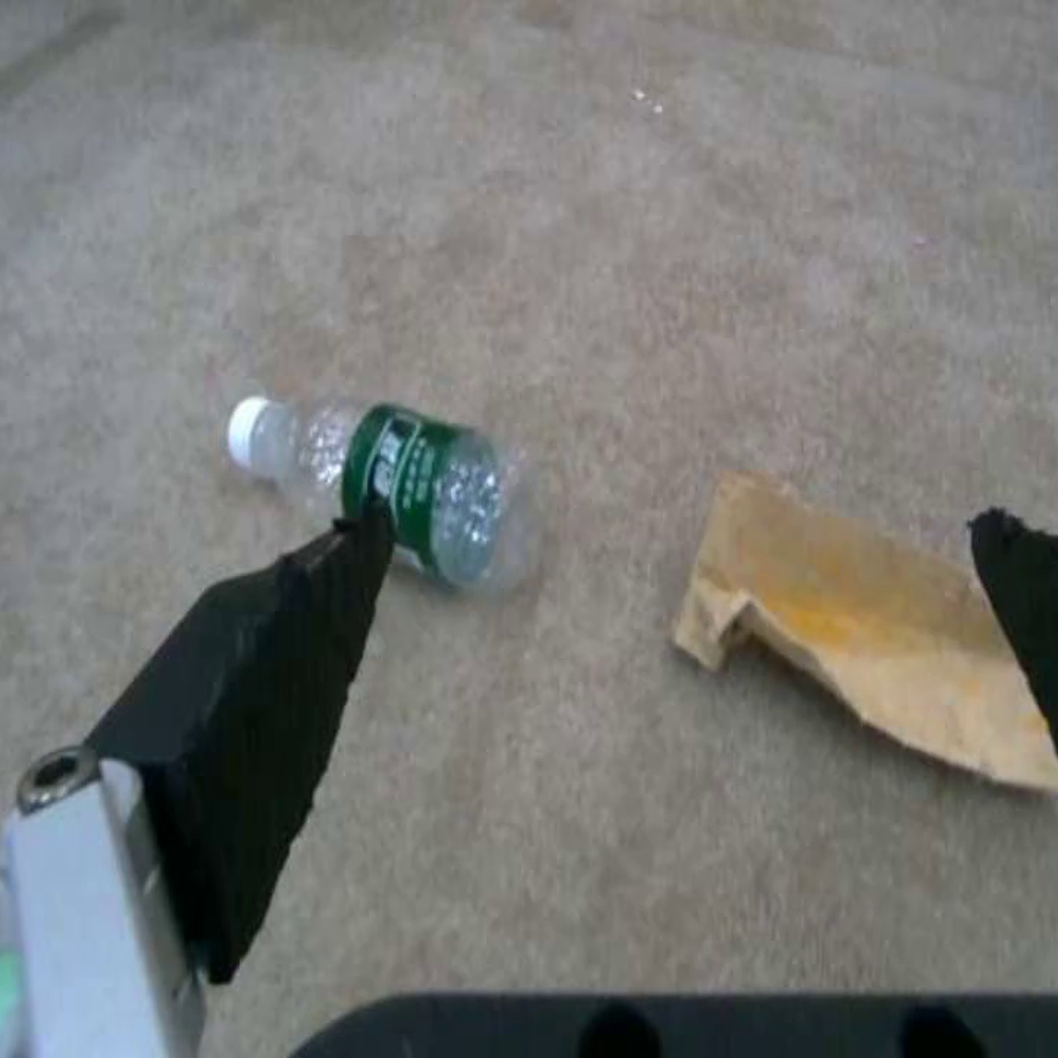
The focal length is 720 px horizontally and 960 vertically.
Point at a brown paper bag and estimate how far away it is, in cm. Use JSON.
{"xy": [875, 614], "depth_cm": 32.3}
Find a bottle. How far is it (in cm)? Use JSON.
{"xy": [459, 490], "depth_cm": 33.3}
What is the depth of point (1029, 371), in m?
0.477
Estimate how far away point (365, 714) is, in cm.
33.9
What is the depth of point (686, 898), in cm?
30.1
